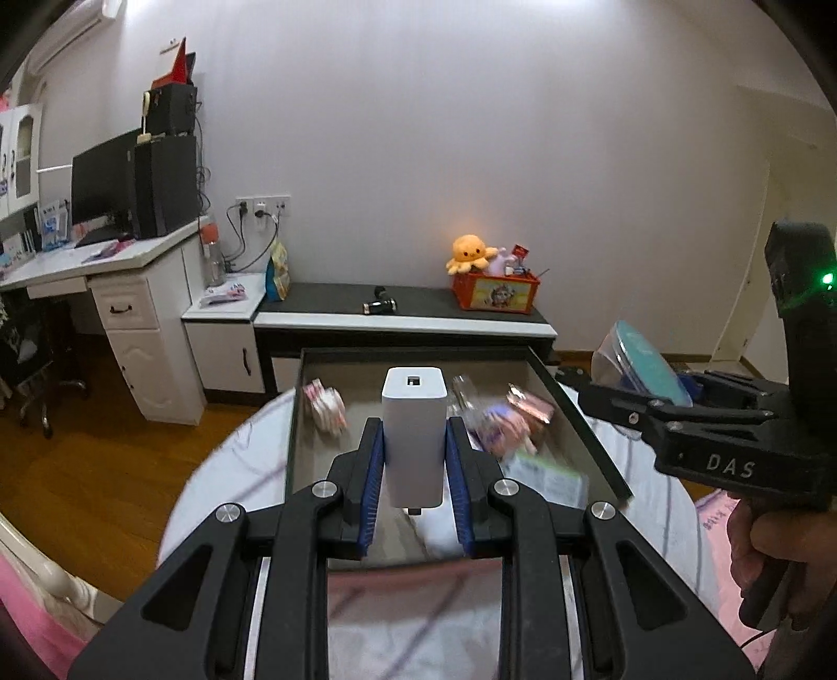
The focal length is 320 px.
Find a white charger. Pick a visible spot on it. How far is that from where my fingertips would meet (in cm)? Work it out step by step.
Where the fingertips would meet: at (410, 428), depth ≈ 13.1 cm
White charger: at (415, 434), depth ≈ 10.8 cm
Forward = object depth - fingertip depth = 10.8 - 13.1 = -2.3 cm
Right of the fingertips ≈ 0.2 cm
Down from the fingertips ≈ -0.4 cm
Total distance = sqrt(forward^2 + right^2 + down^2) = sqrt((-2.3)^2 + 0.2^2 + (-0.4)^2) = 2.3 cm
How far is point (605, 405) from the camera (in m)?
0.14
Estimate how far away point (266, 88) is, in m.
0.88
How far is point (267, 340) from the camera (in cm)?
111.1
